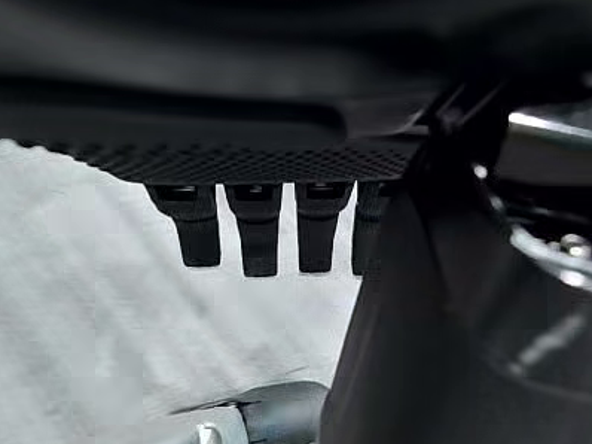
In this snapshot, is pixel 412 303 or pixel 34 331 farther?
pixel 34 331

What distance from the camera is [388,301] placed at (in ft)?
0.24

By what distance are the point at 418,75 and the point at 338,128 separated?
0.01 meters

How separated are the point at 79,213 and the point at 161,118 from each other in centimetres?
64.8

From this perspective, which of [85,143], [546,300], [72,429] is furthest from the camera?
[72,429]

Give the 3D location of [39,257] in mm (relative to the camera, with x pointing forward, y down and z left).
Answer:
(620, 48, 347)

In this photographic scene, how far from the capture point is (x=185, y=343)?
1.941 feet

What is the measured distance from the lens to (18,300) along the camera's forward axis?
0.60 m

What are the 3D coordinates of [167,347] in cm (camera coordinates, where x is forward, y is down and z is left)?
(58.7, 16.3, 16.6)

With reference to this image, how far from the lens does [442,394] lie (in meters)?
0.07

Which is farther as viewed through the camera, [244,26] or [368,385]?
[368,385]

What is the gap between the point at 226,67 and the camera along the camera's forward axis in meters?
0.06

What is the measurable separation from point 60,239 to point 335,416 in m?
0.63

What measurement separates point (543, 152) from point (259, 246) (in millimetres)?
116

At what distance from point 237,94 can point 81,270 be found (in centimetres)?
62.6

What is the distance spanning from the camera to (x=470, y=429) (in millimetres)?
66

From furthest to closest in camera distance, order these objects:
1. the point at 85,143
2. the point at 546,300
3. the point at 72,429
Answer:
1. the point at 72,429
2. the point at 85,143
3. the point at 546,300

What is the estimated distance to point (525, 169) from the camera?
60 mm

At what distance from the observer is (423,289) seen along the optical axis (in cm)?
6.6

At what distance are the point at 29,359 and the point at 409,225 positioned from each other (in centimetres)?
63.2

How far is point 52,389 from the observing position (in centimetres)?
55.5

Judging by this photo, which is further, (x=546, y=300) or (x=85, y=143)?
(x=85, y=143)

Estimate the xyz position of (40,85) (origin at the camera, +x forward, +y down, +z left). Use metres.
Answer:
(0.062, -0.018, 0.034)
